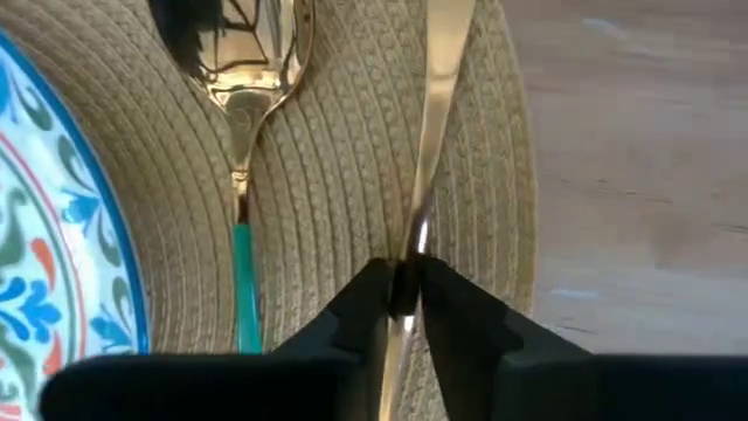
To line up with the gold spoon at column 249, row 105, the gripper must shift left.
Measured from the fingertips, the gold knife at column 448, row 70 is 5.5 centimeters away.
